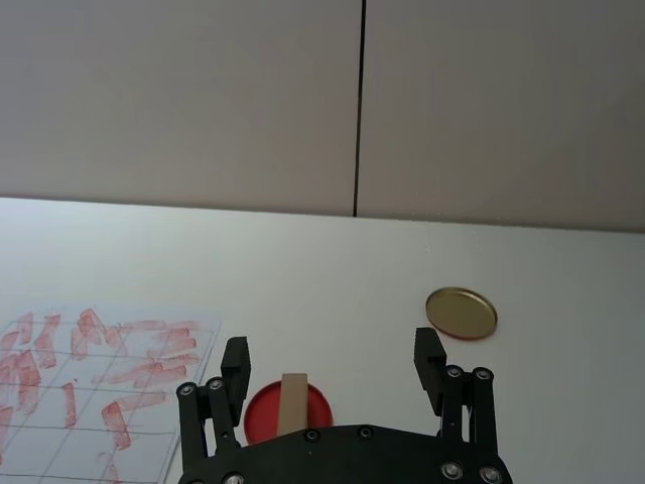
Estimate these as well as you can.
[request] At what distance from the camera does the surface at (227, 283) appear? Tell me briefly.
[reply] The estimated depth of the surface at (227, 283) from the camera is 0.42 m.
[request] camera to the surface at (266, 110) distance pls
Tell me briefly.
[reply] The distance from the camera to the surface at (266, 110) is 0.45 m.
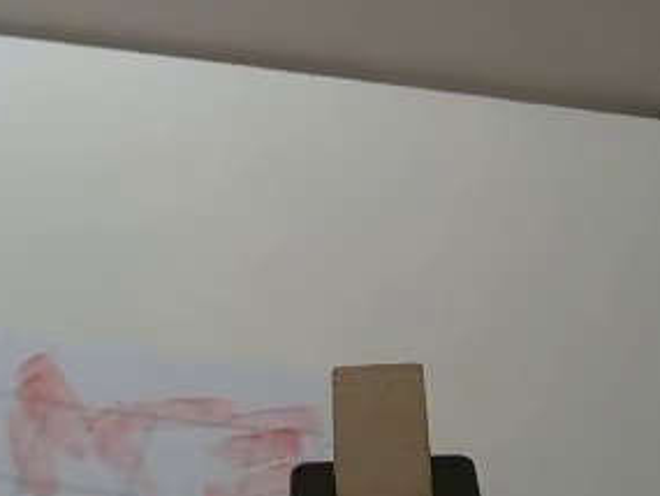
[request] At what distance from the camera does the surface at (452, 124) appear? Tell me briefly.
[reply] The estimated depth of the surface at (452, 124) from the camera is 0.45 m.
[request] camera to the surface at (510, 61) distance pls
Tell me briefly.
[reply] The distance from the camera to the surface at (510, 61) is 0.45 m.
